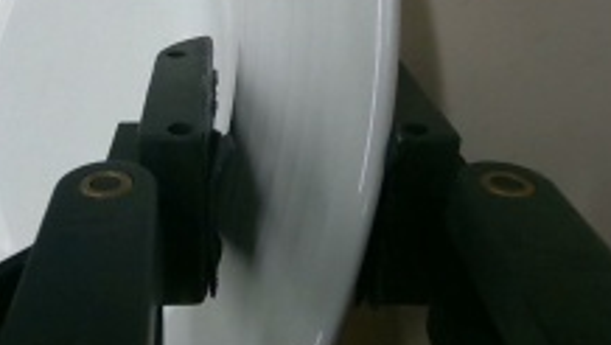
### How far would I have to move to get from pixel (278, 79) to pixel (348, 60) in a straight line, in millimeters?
12 millimeters

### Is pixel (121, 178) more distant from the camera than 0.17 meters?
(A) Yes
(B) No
B

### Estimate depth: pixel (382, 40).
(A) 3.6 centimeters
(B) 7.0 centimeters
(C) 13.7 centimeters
B

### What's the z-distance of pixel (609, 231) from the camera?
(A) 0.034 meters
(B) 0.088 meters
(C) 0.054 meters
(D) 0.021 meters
B

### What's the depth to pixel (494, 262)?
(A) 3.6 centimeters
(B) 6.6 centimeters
B

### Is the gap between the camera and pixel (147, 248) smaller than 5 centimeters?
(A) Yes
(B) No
B

